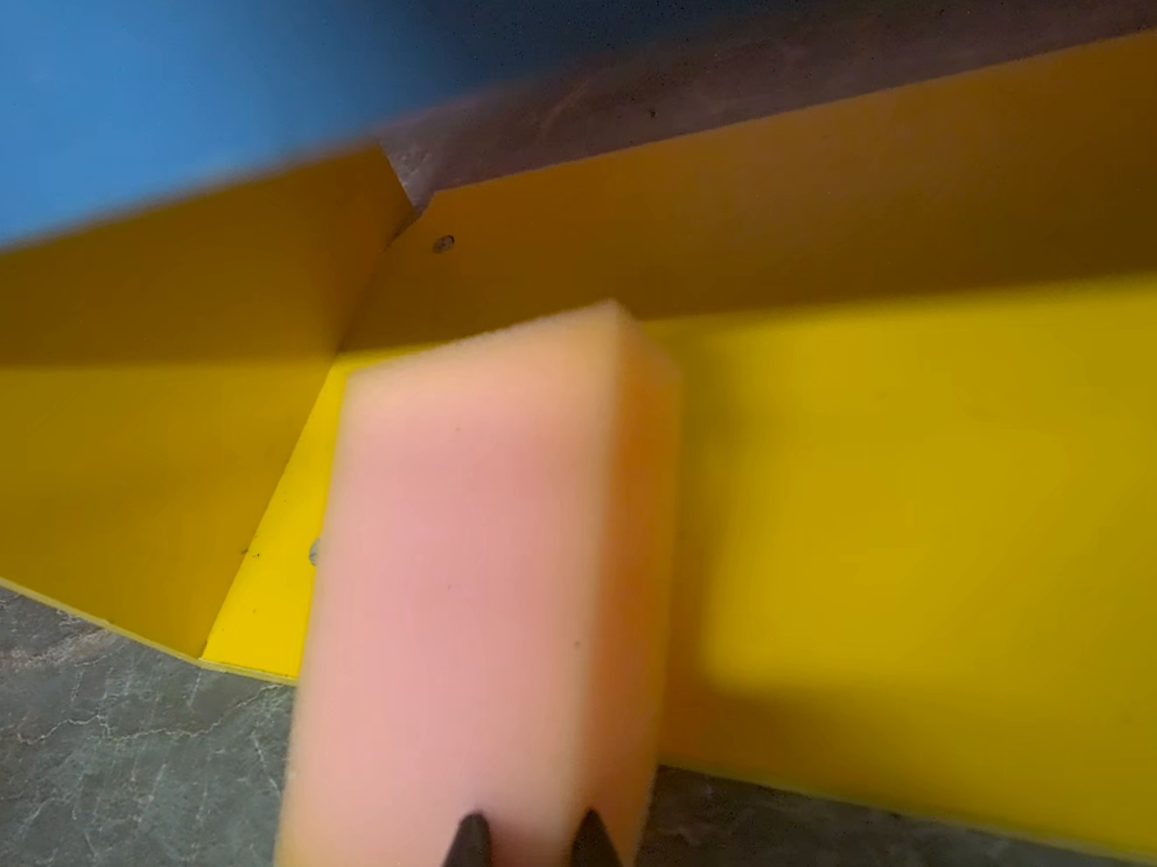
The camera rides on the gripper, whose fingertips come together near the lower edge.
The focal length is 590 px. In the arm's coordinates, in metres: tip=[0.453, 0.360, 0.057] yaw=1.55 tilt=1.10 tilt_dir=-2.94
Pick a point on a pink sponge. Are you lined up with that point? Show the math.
Pink sponge: at (493, 572)
Where the gripper would land if it went straight down: (570, 856)
Gap right in the image ≈ 0.003 m
Gap up in the image ≈ 0.037 m
Image right, in the arm's axes = (cos(yaw), sin(yaw)) = (cos(1.55), sin(1.55)) = (0.021, 1.000)
Image up, in the arm's axes = (-sin(yaw), cos(yaw)) = (-1.000, 0.021)
Move = gap right · image right + gap up · image up = 0.003 · (0.021, 1.000) + 0.037 · (-1.000, 0.021) = (-0.037, 0.004) m
Target = tip + move = (0.453, 0.360) + (-0.037, 0.004) = (0.416, 0.364) m
Length of the move = √((-0.037)² + 0.004²) = 0.037 m
Lined up (within 0.02 m)? 0.037 ≥ 0.02, so no
